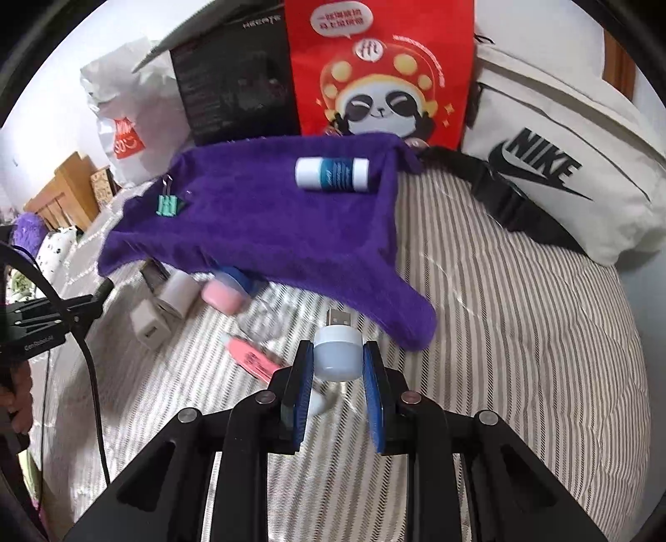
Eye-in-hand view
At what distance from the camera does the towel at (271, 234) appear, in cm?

23.2

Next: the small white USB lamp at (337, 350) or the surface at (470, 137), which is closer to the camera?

small white USB lamp at (337, 350)

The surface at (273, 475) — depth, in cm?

11.7

